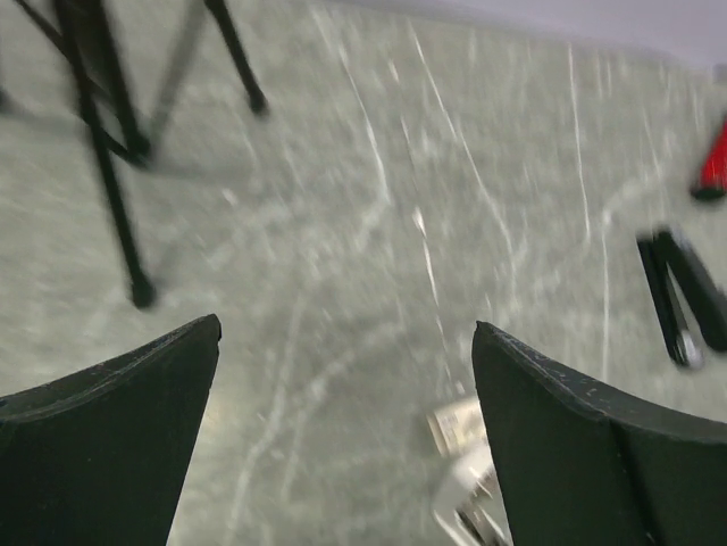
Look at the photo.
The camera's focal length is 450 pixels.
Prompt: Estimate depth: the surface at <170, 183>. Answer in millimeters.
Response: 384mm.

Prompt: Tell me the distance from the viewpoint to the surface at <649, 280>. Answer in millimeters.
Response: 478mm.

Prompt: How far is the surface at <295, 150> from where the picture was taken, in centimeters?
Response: 43.0cm.

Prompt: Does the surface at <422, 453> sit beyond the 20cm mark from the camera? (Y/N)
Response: Y.

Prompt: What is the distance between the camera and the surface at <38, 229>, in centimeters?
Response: 34.0cm.

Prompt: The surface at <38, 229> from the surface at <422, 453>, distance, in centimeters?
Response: 34.4cm.

